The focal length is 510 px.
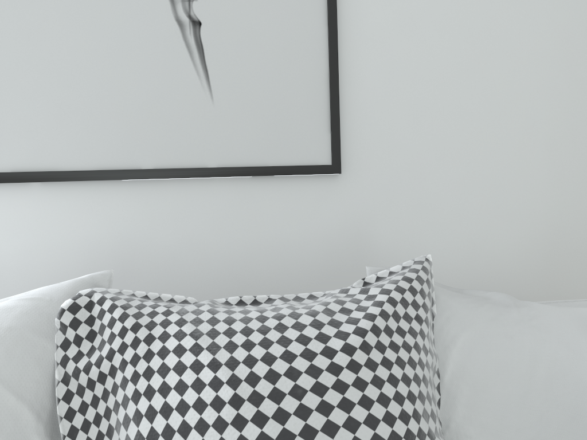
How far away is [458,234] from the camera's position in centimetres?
119

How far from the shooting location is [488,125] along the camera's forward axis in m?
1.19

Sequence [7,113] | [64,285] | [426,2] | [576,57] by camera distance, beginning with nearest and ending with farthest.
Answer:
[64,285] → [7,113] → [426,2] → [576,57]

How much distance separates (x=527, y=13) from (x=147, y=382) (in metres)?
1.16

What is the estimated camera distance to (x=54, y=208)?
38.0 inches

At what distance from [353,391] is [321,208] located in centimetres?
56

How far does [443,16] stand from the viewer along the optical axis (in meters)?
1.15

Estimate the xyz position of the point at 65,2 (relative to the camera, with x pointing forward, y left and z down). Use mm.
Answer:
(942, 422, -403)

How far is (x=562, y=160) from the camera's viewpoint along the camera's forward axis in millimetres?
1250

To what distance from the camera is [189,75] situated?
3.30 feet

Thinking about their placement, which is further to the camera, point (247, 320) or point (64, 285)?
point (64, 285)

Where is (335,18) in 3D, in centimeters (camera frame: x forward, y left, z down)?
(107, -9, -42)

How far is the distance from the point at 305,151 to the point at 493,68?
0.50 m

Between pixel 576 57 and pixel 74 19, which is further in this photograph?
pixel 576 57

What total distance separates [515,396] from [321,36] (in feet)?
2.53

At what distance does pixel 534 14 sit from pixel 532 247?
0.56 metres

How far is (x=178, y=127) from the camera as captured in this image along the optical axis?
3.30 ft

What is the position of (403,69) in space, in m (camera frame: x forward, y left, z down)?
(1.13, -0.24, -0.33)

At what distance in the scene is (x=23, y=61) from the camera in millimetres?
930

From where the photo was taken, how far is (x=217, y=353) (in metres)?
0.60

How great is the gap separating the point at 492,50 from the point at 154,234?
0.87 metres

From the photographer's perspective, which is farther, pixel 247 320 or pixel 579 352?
pixel 579 352

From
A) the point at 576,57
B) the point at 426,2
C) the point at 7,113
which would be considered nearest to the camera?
the point at 7,113
